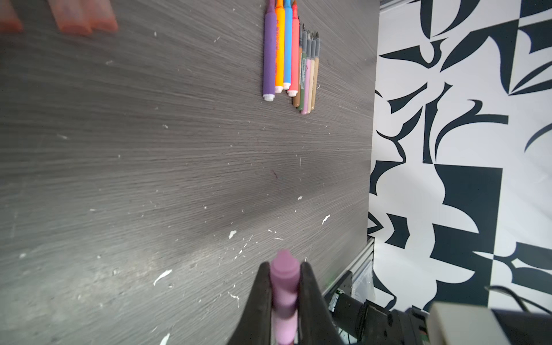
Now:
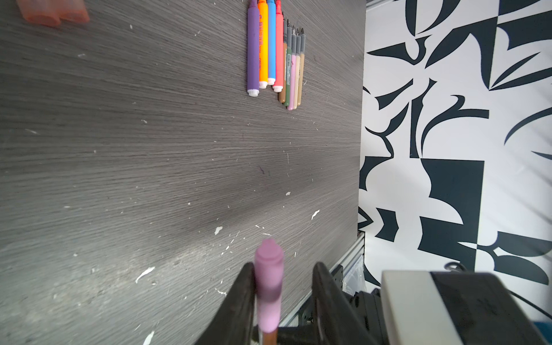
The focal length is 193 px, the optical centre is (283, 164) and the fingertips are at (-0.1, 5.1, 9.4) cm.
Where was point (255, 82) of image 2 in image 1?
[271, 87]
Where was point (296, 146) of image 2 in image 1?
[309, 151]
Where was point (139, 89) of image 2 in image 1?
[161, 95]
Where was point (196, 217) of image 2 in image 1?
[211, 221]
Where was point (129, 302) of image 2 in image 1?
[147, 304]
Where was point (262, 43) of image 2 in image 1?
[279, 48]
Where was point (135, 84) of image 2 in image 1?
[157, 90]
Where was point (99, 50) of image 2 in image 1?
[125, 57]
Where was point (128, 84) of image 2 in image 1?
[151, 90]
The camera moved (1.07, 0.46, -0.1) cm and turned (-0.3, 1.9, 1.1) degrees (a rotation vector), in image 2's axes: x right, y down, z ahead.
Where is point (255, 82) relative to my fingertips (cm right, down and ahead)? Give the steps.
Match in image 1: (271, 87)
Lens distortion: small
Corrected for the turn = (271, 87) rotated by (0.3, -1.9, -1.1) degrees = (263, 86)
Disparity in x = 263 - 255 = 8 px, too small to triangulate
Depth ≈ 24.6 cm
Right of the camera ≈ -3.5 cm
Down from the camera ≈ -9.8 cm
Offset = (right, down, depth) - fingertips = (-3.5, -9.8, 24.6) - (-0.1, 5.1, 9.4) = (-3.4, -14.9, 15.2) cm
Is that point where the fingertips would close? no
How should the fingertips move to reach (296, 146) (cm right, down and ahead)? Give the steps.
Match in image 1: (309, 151)
Lens distortion: small
Corrected for the turn = (309, 151) rotated by (0.3, -1.9, -1.1) degrees = (302, 150)
Disparity in x = 302 - 296 = 6 px, too small to triangulate
Depth ≈ 34.8 cm
Right of the camera ≈ 2.4 cm
Down from the camera ≈ -3.0 cm
Offset = (right, down, depth) - fingertips = (2.4, -3.0, 34.8) - (-0.1, 5.1, 9.4) = (2.5, -8.1, 25.4) cm
Is that point where the fingertips would close? no
